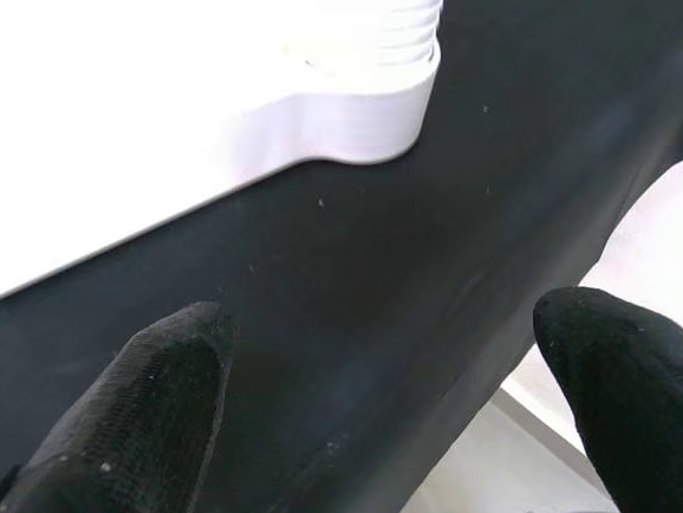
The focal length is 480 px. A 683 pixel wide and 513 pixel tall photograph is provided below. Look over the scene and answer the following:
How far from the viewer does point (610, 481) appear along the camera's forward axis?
0.246 ft

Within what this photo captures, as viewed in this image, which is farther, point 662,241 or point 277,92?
point 662,241

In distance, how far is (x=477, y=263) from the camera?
0.596 ft

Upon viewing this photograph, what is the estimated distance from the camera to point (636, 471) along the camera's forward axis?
0.225ft

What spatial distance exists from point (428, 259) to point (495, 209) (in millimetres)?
38

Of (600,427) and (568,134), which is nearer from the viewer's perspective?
(600,427)

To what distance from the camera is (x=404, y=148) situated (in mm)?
205

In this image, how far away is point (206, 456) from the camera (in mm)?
81

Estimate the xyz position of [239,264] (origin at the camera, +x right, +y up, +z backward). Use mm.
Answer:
(-35, -3, -171)

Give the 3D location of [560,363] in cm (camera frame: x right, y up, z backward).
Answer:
(4.1, -2.0, -8.8)

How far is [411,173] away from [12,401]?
6.13 inches

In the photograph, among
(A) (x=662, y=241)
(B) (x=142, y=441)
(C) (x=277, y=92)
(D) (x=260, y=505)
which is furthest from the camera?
(A) (x=662, y=241)

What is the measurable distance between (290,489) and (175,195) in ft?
0.351

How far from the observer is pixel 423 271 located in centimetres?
17.7

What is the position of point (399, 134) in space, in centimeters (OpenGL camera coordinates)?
(2.4, 5.0, -19.9)

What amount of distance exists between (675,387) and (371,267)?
0.116 meters

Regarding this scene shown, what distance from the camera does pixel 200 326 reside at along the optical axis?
3.40 inches

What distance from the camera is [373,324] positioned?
163mm

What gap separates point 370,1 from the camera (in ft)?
0.521

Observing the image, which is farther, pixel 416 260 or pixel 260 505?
pixel 416 260

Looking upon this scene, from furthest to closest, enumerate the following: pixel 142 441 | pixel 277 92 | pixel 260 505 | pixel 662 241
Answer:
pixel 662 241 → pixel 277 92 → pixel 260 505 → pixel 142 441

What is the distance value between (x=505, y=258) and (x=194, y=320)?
0.133m

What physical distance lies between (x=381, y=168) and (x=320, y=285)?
61 millimetres
